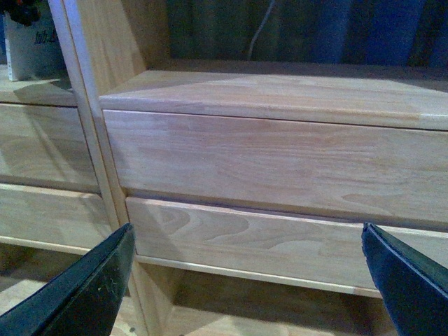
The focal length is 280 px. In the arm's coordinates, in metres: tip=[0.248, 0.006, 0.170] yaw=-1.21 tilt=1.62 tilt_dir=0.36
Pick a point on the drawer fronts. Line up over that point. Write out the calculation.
Drawer fronts: pixel (280, 155)
Going straight down, the gripper lands at: (245, 303)
Error right in the image ≈ 0.063 m
Error up in the image ≈ 0.258 m
Image right, in the arm's axes = (cos(yaw), sin(yaw)) = (cos(-1.21), sin(-1.21)) = (0.353, -0.936)
Image up, in the arm's axes = (-sin(yaw), cos(yaw)) = (0.936, 0.353)
Move = error right × image right + error up × image up = 0.063 × (0.353, -0.936) + 0.258 × (0.936, 0.353) = (0.264, 0.032) m
Goal = tip + move = (0.248, 0.006) + (0.264, 0.032) = (0.512, 0.038) m
Length of the move = √(0.264² + 0.032²) = 0.266 m
Lined up already (within 0.02 m)? 0.266 ≥ 0.02, so no
